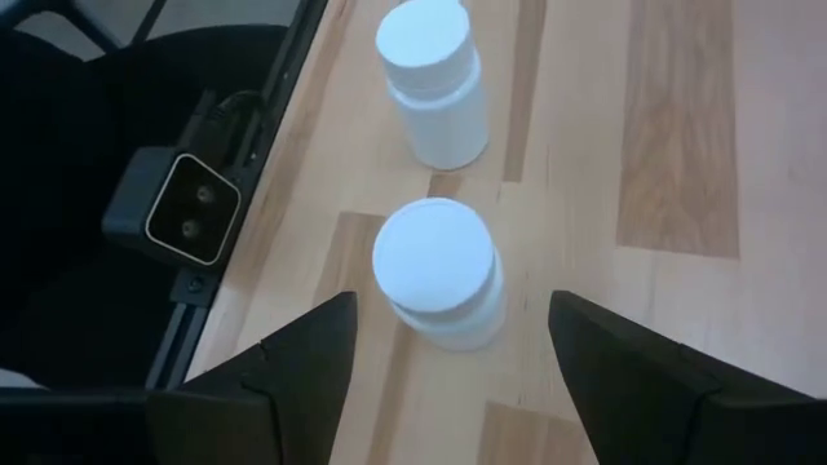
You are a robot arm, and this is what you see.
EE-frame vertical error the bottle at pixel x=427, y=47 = up 2.6 in
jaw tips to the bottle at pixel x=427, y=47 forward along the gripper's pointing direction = 2.7 in
